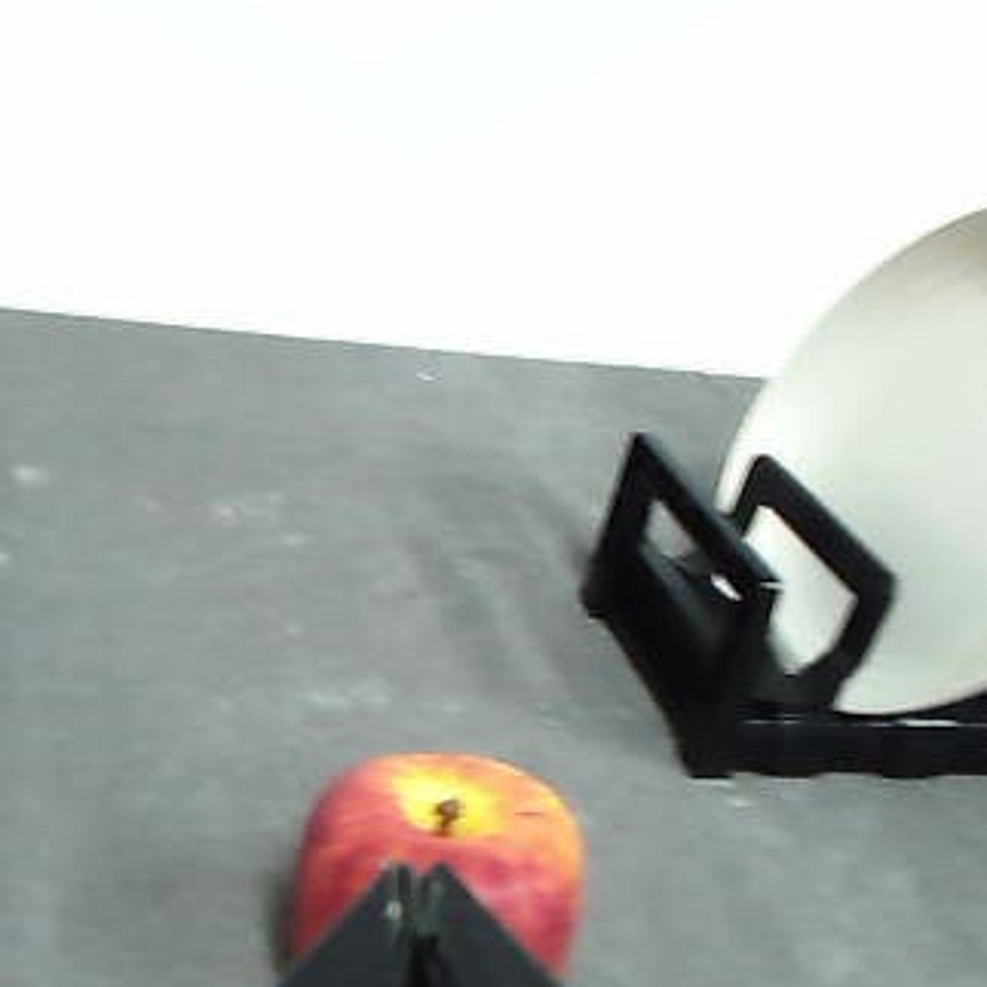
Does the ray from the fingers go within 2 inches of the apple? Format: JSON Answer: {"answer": false}
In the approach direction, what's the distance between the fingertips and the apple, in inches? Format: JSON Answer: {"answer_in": 6.8}
